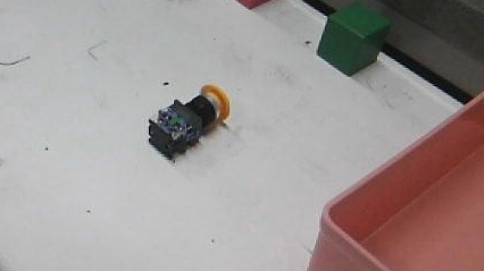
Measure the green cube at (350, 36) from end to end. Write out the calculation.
True size ≈ 6.6 cm
Endpoints: (326, 22), (378, 53)
Size in pixels = √((378 − 326)² + (53 − 22)²) = 61 px
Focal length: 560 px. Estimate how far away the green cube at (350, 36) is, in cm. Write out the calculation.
Distance from the camera = focal length × true size / size in pixels = 560 × 6.6 / 61 = 60.6 cm
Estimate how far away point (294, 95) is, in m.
0.585
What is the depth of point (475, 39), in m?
0.545
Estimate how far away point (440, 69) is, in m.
0.594
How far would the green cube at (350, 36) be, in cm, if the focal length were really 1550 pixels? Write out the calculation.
Distance from the camera = focal length × true size / size in pixels = 1550 × 6.6 / 61 = 167.7 cm
